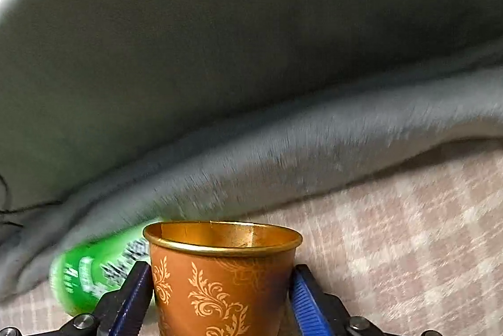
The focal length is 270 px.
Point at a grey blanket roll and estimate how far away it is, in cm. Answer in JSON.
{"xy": [296, 149], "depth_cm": 15.0}
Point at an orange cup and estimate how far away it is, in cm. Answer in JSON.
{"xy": [219, 276], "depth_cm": 9.1}
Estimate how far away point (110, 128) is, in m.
0.150
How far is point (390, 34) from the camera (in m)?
0.109
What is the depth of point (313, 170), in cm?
15.3
